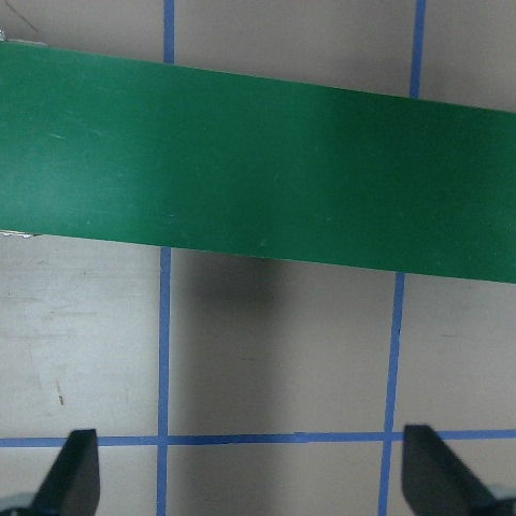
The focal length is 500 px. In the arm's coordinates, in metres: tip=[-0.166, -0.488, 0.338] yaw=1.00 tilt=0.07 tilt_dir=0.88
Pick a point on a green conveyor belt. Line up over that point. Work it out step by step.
Green conveyor belt: pixel (28, 139)
Going straight down, the gripper lands at: (197, 278)
Gap right in the image ≈ -0.140 m
Gap up in the image ≈ 0.129 m
Image right, in the arm's axes = (cos(yaw), sin(yaw)) = (cos(1.00), sin(1.00)) = (0.540, 0.841)
Image up, in the arm's axes = (-sin(yaw), cos(yaw)) = (-0.841, 0.540)
Move = gap right × image right + gap up × image up = -0.140 × (0.540, 0.841) + 0.129 × (-0.841, 0.540) = (-0.184, -0.048) m
New position = tip + move = (-0.166, -0.488) + (-0.184, -0.048) = (-0.350, -0.536) m
Length of the move = √((-0.184)² + (-0.048)²) = 0.190 m
Lined up already (within 0.02 m)? 0.190 ≥ 0.02, so no
